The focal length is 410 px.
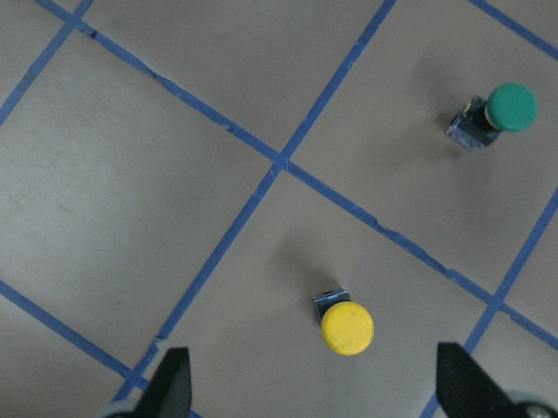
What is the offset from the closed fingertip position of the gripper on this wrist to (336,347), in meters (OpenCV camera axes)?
(0.029, 0.045, 0.138)

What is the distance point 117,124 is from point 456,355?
35.0cm

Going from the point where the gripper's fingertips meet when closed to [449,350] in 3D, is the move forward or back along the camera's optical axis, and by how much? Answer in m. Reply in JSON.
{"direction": "back", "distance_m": 0.023}

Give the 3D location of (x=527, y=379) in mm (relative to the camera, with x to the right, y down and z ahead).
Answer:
(228, 158, 373)

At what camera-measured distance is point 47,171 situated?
0.377 metres

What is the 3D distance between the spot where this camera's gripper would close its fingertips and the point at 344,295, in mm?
211

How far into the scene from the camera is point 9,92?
1.249 ft

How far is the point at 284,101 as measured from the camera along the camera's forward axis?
383mm

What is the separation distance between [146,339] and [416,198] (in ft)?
0.924

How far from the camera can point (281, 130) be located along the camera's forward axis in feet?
1.253

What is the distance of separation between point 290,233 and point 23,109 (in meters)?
0.277

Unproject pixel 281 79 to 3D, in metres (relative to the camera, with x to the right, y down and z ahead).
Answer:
(0.000, -0.123, 0.385)

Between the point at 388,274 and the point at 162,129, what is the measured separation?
0.823 ft

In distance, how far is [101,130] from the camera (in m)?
0.380

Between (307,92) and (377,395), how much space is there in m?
0.289

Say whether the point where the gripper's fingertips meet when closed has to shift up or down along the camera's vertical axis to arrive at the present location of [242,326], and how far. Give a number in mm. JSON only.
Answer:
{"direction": "down", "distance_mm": 51}

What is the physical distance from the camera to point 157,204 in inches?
14.84

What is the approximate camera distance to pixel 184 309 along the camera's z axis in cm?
37.2

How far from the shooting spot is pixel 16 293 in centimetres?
37.1

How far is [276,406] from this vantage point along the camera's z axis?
14.54 inches

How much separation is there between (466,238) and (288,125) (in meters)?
0.198

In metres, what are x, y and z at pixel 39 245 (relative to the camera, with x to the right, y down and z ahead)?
(-0.223, 0.033, 0.374)
